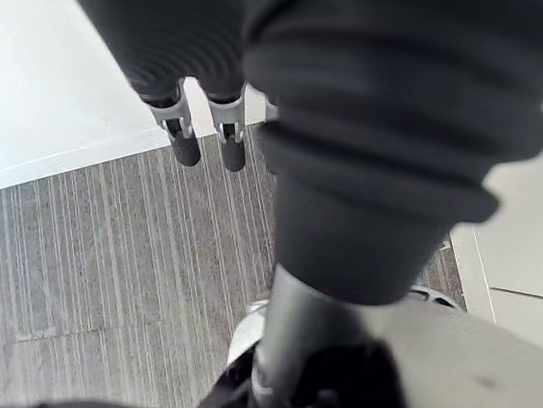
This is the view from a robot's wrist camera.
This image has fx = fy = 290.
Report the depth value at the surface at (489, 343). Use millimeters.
The surface at (489, 343) has a depth from the camera of 84 mm.
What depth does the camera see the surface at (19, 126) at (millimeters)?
Relative to the camera, the surface at (19, 126) sits at a depth of 509 mm.
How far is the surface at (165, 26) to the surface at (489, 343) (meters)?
As the crow flies, the surface at (165, 26) to the surface at (489, 343) is 0.126 m.
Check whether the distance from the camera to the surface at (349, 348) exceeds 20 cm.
no
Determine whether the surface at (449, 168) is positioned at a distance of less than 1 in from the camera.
no
